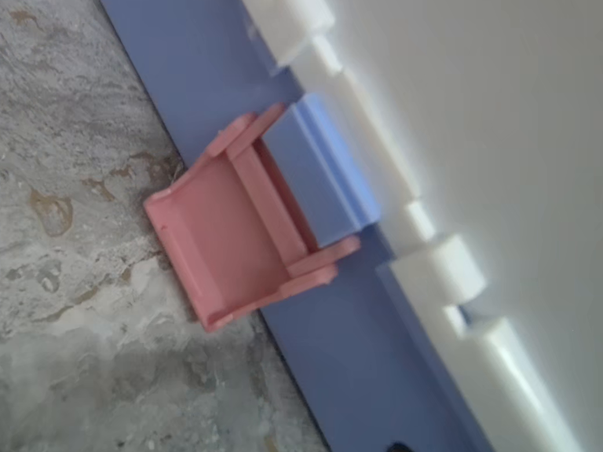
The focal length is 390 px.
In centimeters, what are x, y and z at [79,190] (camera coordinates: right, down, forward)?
(-7.8, -1.2, 12.3)

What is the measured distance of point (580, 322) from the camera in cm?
8.8

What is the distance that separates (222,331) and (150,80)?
9.6 cm

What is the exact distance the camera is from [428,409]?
11.4 cm

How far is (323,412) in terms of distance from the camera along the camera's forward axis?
0.482 feet

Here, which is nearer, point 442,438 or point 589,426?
point 589,426

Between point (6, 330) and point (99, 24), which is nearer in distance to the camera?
point (6, 330)

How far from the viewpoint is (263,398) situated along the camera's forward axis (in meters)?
0.144

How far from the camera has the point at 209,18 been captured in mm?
116

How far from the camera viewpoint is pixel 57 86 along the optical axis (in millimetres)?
130

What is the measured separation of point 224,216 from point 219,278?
21 mm

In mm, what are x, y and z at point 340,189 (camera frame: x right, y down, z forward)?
(7, -8, 95)

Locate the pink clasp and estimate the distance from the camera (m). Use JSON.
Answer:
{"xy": [226, 226], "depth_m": 0.120}

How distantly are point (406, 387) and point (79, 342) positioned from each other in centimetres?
9.6

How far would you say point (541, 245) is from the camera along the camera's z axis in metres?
0.087

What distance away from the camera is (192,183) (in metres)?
0.122

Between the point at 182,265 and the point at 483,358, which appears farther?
the point at 182,265

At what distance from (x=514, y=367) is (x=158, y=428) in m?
0.095
